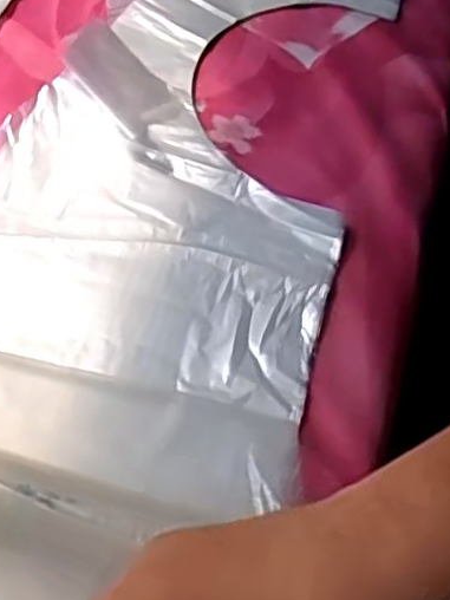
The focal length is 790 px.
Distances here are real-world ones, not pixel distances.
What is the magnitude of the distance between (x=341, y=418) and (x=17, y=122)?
9.96 inches

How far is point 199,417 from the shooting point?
1.314ft

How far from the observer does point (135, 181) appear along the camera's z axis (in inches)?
18.29

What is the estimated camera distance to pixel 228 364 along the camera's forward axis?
420 mm

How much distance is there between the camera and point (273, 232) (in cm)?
45.7

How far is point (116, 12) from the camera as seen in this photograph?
52.6cm

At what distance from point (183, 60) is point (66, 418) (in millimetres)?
255

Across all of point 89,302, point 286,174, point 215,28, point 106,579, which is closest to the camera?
point 106,579

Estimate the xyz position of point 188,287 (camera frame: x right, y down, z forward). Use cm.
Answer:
(-2.0, -0.8, 43.9)

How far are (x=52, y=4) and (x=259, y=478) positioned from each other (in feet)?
1.147

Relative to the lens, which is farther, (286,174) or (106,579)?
(286,174)

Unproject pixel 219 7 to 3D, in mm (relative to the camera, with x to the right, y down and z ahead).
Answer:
(-3, -207, 535)

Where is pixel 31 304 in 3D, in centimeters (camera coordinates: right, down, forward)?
(-10.2, 0.2, 41.8)

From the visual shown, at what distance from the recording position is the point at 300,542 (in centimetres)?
26.9

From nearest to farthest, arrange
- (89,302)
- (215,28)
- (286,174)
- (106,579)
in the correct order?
(106,579)
(89,302)
(286,174)
(215,28)

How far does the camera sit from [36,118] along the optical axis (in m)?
0.469

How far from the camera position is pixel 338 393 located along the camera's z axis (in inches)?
16.75

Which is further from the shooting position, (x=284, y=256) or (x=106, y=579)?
(x=284, y=256)

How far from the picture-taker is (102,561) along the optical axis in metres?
0.342

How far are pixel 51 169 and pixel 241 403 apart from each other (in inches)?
6.86

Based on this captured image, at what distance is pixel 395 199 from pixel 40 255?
0.215m

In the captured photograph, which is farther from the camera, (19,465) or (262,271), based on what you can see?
(262,271)

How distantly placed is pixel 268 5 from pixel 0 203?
24.5 centimetres
